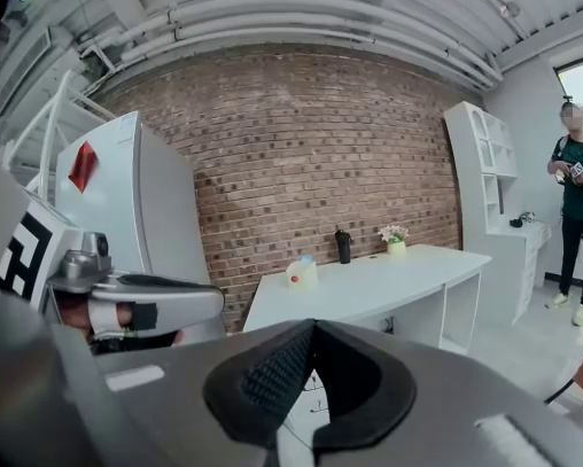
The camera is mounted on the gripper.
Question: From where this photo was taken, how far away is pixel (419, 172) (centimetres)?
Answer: 113.5cm, roughly.

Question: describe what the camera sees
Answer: A wide-angle view of a room with a brick wall, a long white table, a white fridge-like cabinet on the left, white shelving and a person on the right, with gripper parts in the foreground.

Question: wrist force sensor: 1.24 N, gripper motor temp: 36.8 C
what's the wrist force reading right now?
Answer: The wrist force sensor reads 1.24 N.

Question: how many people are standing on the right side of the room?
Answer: There is one person standing on the right.

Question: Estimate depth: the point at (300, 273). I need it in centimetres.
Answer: It's about 76.0cm away.

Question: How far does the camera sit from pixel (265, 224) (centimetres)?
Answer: Close to 107.5cm.

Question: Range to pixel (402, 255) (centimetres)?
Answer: It's about 97.0cm away.

